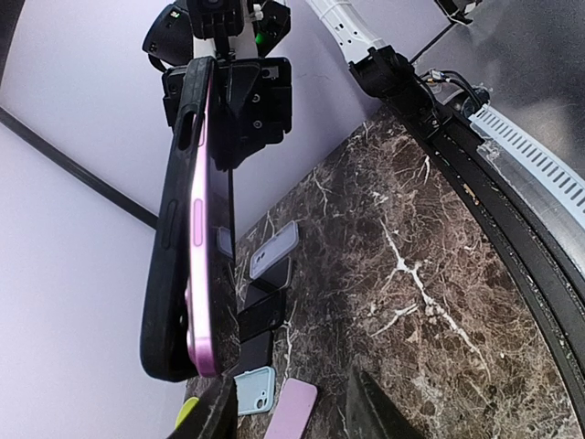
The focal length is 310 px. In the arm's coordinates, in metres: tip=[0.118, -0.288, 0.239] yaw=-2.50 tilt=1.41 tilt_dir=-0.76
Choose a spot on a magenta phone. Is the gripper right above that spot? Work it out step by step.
Magenta phone: at (210, 294)
Spot straight below the gripper: (491, 427)
Error right in the picture: about -0.007 m
Error up in the picture: about 0.026 m
Picture right, in the arm's axes = (cos(yaw), sin(yaw)) = (cos(-2.50), sin(-2.50)) = (-0.801, -0.598)
Picture up, in the arm's axes = (-sin(yaw), cos(yaw)) = (0.598, -0.801)
Move = error right * picture right + error up * picture up = -0.007 * (-0.801, -0.598) + 0.026 * (0.598, -0.801) = (0.021, -0.017) m
New position = tip + move = (0.118, -0.288) + (0.021, -0.017) = (0.139, -0.305) m
Length of the move = sqrt(0.021^2 + (-0.017)^2) = 0.027 m
Lined up (within 0.02 m)? 0.027 >= 0.02, so no
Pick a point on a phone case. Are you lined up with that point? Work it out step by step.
Phone case: at (254, 384)
Spot straight below the gripper: (491, 427)
Error right in the picture: about -0.336 m
Error up in the picture: about 0.169 m
Picture right, in the arm's axes = (cos(yaw), sin(yaw)) = (cos(-2.50), sin(-2.50)) = (-0.801, -0.598)
Picture up, in the arm's axes = (-sin(yaw), cos(yaw)) = (0.598, -0.801)
Move = error right * picture right + error up * picture up = -0.336 * (-0.801, -0.598) + 0.169 * (0.598, -0.801) = (0.370, 0.066) m
New position = tip + move = (0.118, -0.288) + (0.370, 0.066) = (0.488, -0.222) m
Length of the move = sqrt(0.370^2 + 0.066^2) = 0.376 m
Lined up (within 0.02 m)? 0.376 >= 0.02, so no
